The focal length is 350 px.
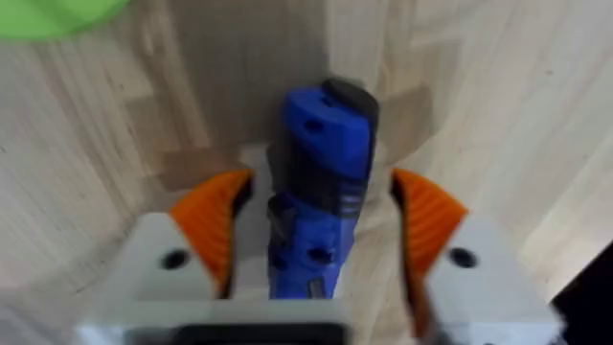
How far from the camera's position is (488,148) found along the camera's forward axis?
230 millimetres

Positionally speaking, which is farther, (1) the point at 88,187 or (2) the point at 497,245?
(1) the point at 88,187

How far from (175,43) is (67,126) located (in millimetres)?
61

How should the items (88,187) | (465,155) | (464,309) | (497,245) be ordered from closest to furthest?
(464,309), (497,245), (88,187), (465,155)

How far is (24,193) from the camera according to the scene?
0.550 ft

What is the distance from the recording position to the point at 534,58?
0.19 meters

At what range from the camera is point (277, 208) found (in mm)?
186

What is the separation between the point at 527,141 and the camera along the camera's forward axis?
0.23 metres

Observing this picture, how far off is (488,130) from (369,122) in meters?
0.09

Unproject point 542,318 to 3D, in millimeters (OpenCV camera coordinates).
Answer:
(64, 42, 96)

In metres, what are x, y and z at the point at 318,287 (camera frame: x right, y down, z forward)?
(0.004, 0.068, 0.197)

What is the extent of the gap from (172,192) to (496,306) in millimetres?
158

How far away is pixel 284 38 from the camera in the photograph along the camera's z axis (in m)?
0.15

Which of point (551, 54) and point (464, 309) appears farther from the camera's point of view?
point (551, 54)

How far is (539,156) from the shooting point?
25.1cm

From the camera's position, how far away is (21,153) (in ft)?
0.50

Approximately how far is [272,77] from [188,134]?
4.9 cm

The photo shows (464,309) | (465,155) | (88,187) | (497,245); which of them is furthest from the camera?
(465,155)

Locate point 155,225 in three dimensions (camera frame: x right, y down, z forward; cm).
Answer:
(-6.1, 2.3, 13.7)

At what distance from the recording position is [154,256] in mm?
122

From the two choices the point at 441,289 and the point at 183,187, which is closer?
the point at 441,289

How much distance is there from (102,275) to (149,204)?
7.4cm

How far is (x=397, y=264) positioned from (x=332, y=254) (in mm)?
142
